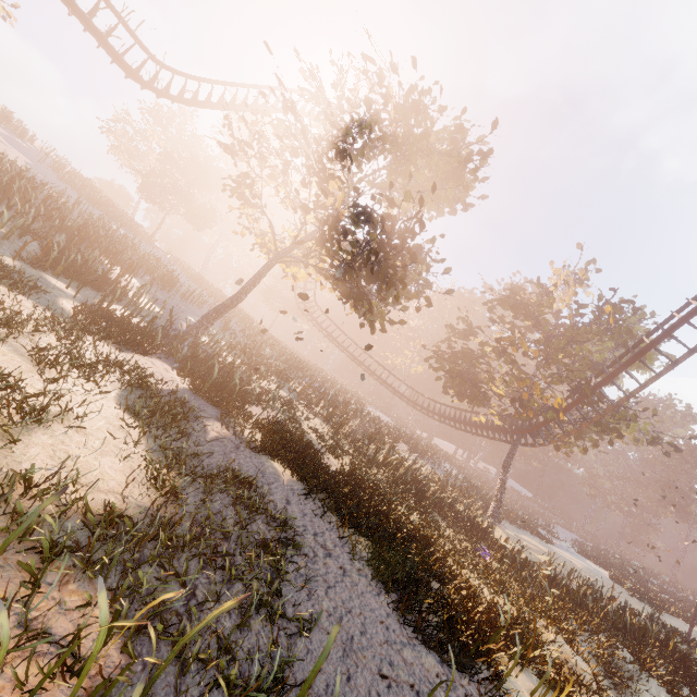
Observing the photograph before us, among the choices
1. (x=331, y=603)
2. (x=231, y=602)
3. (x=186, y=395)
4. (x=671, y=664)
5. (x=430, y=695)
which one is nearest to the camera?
(x=231, y=602)

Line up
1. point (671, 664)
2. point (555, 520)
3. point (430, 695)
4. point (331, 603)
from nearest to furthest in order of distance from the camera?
1. point (430, 695)
2. point (331, 603)
3. point (671, 664)
4. point (555, 520)

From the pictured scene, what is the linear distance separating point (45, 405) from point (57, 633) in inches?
129

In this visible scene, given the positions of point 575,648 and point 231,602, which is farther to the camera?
point 575,648

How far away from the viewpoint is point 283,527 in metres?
6.13

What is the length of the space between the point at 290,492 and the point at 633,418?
22.4 metres

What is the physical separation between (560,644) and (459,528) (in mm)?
7198

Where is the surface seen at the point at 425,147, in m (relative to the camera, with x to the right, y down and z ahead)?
(3.29, -8.61, 14.93)

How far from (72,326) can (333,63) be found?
14.4m

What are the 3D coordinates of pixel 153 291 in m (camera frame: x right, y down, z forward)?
(-10.65, -3.11, 18.98)

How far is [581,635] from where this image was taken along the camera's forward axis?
11.6 m

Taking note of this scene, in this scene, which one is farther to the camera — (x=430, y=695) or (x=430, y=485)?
(x=430, y=485)

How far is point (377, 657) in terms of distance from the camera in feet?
15.9

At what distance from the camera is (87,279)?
12.2 meters

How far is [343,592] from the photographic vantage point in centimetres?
580

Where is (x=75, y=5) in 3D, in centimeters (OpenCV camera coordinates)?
(-1320, -1657, 1686)

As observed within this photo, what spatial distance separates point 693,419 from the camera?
239 feet

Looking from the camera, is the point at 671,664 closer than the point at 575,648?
No

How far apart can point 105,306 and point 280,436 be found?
7.63m

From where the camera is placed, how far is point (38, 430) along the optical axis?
15.9 feet

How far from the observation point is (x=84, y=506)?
4133 millimetres

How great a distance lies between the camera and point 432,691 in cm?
444

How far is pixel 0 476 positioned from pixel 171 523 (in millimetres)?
1965
